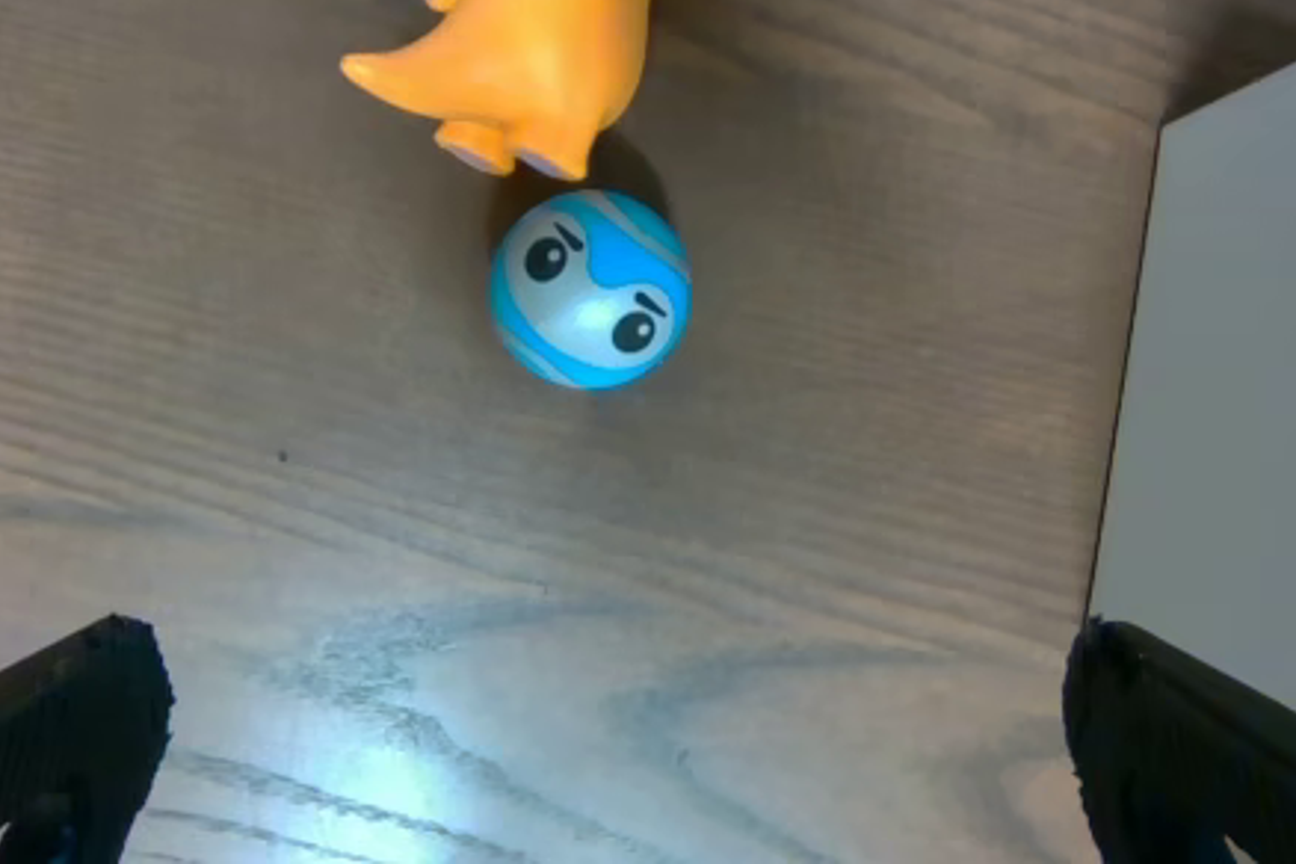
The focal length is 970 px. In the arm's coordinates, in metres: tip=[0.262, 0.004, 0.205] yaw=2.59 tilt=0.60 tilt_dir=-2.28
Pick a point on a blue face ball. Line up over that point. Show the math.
Blue face ball: pixel (587, 261)
Where the gripper would land: (531, 527)
Offset right in the picture ~ 0.012 m
Offset up in the picture ~ 0.073 m
Picture right, in the arm's axes = (cos(yaw), sin(yaw)) = (cos(2.59), sin(2.59)) = (-0.852, 0.524)
Picture up, in the arm's axes = (-sin(yaw), cos(yaw)) = (-0.524, -0.852)
Move = offset right * picture right + offset up * picture up = 0.012 * (-0.852, 0.524) + 0.073 * (-0.524, -0.852) = (-0.048, -0.056) m
New position = tip + move = (0.262, 0.004) + (-0.048, -0.056) = (0.214, -0.052) m
Distance to move = sqrt((-0.048)**2 + (-0.056)**2) = 0.074 m
Lined up to begin with (within 0.02 m)? 0.074 >= 0.02, so no
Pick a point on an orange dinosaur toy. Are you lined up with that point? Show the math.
Orange dinosaur toy: pixel (522, 69)
Where the gripper would land: (531, 527)
Offset right in the picture ~ -0.007 m
Offset up in the picture ~ 0.127 m
Picture right, in the arm's axes = (cos(yaw), sin(yaw)) = (cos(2.59), sin(2.59)) = (-0.852, 0.524)
Picture up, in the arm's axes = (-sin(yaw), cos(yaw)) = (-0.524, -0.852)
Move = offset right * picture right + offset up * picture up = -0.007 * (-0.852, 0.524) + 0.127 * (-0.524, -0.852) = (-0.061, -0.112) m
New position = tip + move = (0.262, 0.004) + (-0.061, -0.112) = (0.201, -0.108) m
Distance to move = sqrt((-0.061)**2 + (-0.112)**2) = 0.128 m
Lined up (within 0.02 m)? 0.128 >= 0.02, so no
